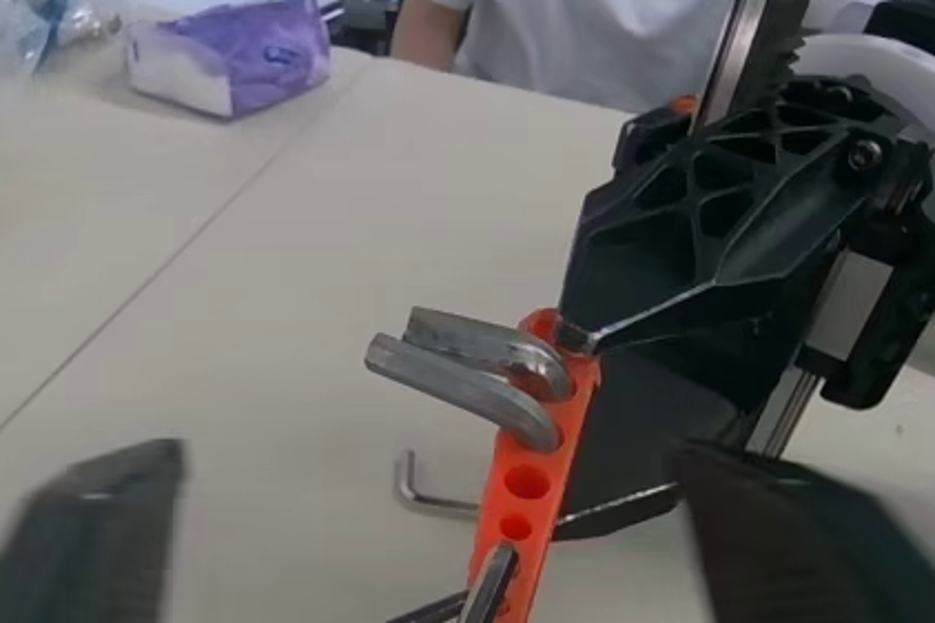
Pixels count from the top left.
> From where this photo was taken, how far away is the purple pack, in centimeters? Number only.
53.6
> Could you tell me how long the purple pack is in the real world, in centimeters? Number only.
13.4
